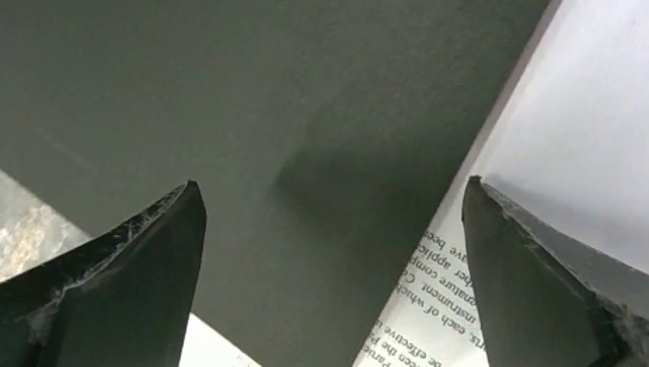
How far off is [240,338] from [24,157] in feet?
0.329

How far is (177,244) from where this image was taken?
12.4 centimetres

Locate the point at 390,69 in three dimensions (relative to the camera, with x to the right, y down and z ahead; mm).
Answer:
(17, -30, 155)

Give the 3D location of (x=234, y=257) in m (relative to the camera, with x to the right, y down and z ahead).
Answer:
(-0.027, 0.022, 0.187)

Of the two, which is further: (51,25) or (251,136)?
(51,25)

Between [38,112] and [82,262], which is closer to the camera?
[82,262]

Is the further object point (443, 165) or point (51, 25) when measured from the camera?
point (51, 25)

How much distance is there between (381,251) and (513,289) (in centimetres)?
6.1

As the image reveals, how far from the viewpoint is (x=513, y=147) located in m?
0.147

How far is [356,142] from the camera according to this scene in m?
0.163

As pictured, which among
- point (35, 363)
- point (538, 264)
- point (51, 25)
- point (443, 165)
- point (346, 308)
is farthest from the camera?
point (51, 25)

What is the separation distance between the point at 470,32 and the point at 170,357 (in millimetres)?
99

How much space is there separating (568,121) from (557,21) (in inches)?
0.92

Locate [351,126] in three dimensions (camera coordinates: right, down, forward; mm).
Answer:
(7, -16, 163)

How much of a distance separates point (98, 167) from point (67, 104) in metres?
0.024

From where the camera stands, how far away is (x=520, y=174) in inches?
5.80

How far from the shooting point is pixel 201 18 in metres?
0.175

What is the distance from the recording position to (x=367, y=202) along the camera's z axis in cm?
16.5

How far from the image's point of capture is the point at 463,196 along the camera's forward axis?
154 millimetres

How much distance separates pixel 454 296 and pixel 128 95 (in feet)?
0.380

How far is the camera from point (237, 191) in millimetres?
182

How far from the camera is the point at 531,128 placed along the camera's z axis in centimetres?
14.4

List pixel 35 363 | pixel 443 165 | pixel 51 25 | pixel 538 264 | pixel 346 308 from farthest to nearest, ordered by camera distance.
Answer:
pixel 51 25 → pixel 346 308 → pixel 443 165 → pixel 538 264 → pixel 35 363
